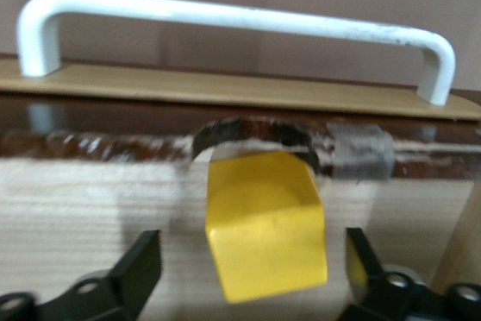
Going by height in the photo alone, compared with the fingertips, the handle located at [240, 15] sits higher.
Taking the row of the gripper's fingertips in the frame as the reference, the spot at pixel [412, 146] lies above it.
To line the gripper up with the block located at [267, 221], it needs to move 7 mm to the right.
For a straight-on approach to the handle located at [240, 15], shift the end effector 2 mm to the left and 100 mm up.
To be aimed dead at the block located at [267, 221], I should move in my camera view up.
